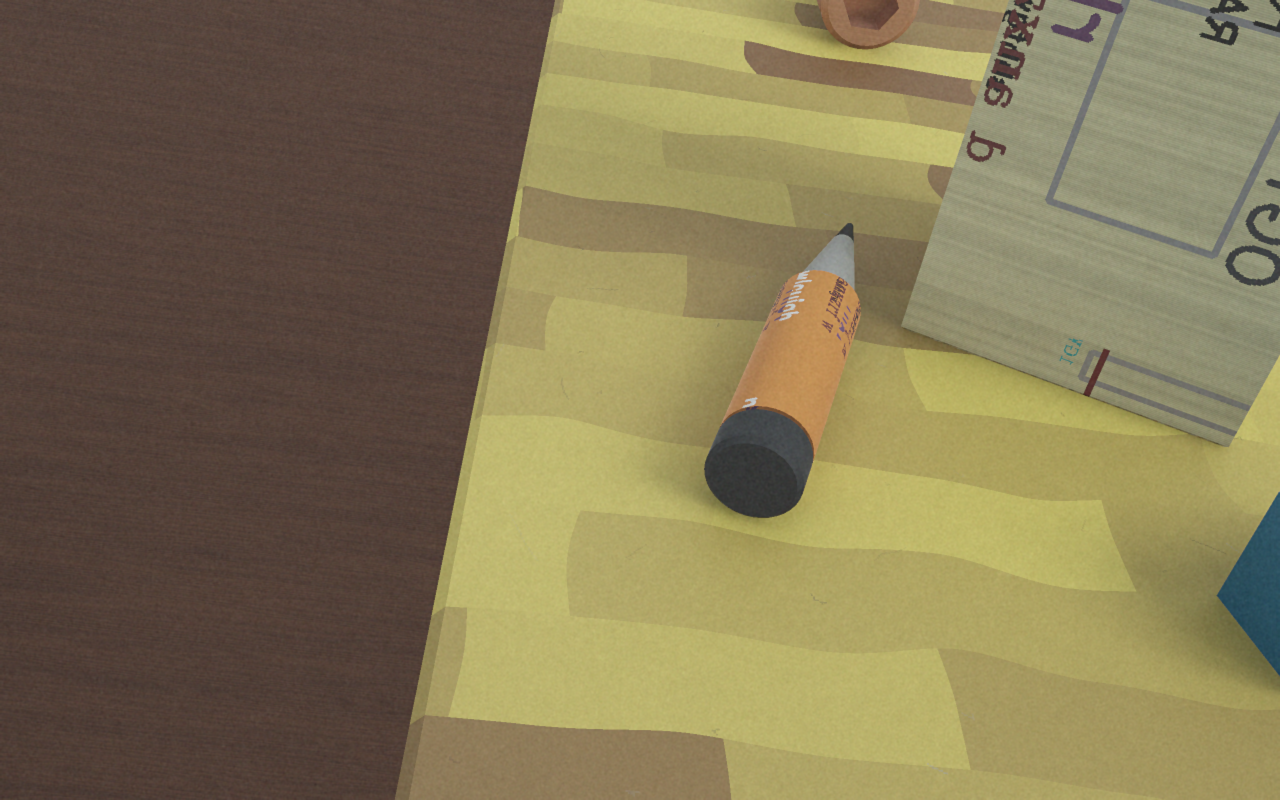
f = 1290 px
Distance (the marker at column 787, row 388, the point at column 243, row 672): 1161 millimetres
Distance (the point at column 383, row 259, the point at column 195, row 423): 450 millimetres
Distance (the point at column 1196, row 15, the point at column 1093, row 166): 33 millimetres
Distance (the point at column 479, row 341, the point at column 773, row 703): 1609 millimetres
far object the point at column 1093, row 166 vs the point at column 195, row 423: the point at column 195, row 423
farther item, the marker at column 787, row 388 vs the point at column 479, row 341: the point at column 479, row 341
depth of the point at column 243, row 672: 1277 millimetres
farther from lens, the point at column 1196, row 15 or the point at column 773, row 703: the point at column 1196, row 15
